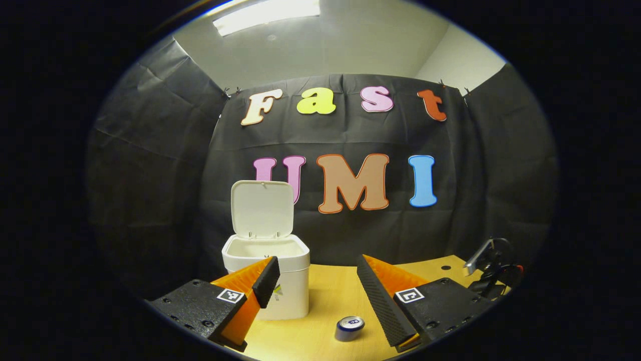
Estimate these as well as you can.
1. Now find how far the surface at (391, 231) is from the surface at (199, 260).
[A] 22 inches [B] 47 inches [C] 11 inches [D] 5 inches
[B]
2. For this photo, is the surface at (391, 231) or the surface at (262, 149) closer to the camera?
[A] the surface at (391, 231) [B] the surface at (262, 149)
[A]
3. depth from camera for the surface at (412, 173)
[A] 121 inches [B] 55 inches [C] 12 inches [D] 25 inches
[D]
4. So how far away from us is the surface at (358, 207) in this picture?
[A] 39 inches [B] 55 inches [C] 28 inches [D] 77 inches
[C]
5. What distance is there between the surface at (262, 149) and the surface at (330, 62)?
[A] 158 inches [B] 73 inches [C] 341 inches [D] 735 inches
[B]
